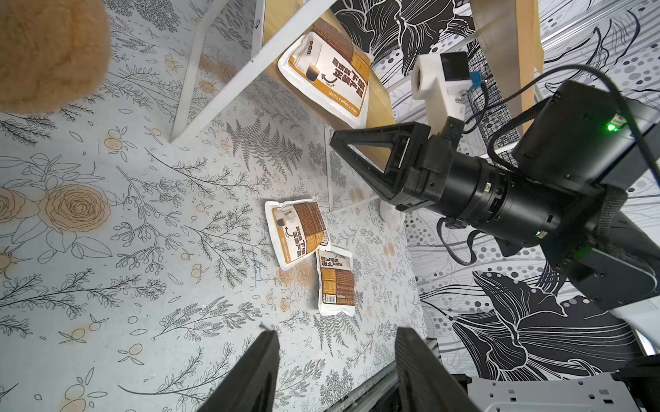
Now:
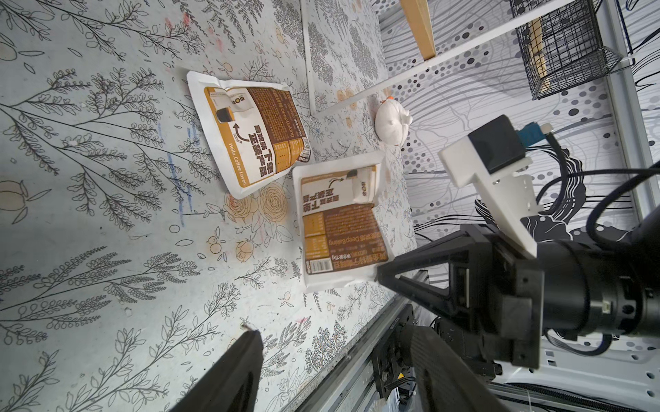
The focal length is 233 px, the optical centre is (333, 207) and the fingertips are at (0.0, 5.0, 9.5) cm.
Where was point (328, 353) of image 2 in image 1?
[338, 393]
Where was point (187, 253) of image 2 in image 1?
[256, 303]
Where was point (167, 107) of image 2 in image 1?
[253, 221]
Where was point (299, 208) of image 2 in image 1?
[319, 271]
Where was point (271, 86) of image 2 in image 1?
[306, 201]
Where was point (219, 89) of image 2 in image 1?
[279, 208]
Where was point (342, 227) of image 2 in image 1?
[343, 280]
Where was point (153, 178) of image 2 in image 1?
[245, 260]
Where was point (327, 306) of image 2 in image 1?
[338, 354]
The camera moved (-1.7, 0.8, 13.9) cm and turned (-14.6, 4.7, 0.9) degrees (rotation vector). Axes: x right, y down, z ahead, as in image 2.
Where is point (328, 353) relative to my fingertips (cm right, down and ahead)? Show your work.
Match in image 1: (338, 393)
Lens distortion: small, but non-square pixels can throw off triangulation
Estimated depth ≈ 27.6 cm
Right of the camera ≈ -0.6 cm
Down from the camera ≈ 16.3 cm
Offset = (right, down, depth) - fingertips = (-0.6, 16.3, 27.6) - (0.0, 5.0, 9.5) = (-0.6, 11.3, 18.1) cm
Would closing now pinch that exact spot? no
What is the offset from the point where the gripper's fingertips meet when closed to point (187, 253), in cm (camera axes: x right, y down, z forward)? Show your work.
Match in image 1: (256, 303)
Lens distortion: small
With the camera's turn undone = (256, 303) rotated by (14.6, -4.7, -0.9) degrees = (241, 242)
Parallax in x = 241 - 187 = 54 px
Pixels from centre = 241 - 333 = -92 px
Depth = (focal length · move right - pixels from centre · move ahead) / parallax = (233 · (-1.7) - (-92) · 13.9) / 54 = (-396.1 - (-1278.8)) / 54 = 882.7 / 54 = 16.3 cm
Right of the camera = (x - centre x) · depth / focal length = (187 - 333) · 16.3 / 233 = -10.2 cm
Down from the camera = (y - centre y) · depth / focal length = (253 - 207) · 16.3 / 233 = 3.2 cm
Offset = (right, down, depth) - fingertips = (-10.2, 3.2, 16.3) - (0.0, 5.0, 9.5) = (-10.2, -1.8, 6.8) cm
Would closing now pinch that exact spot? no
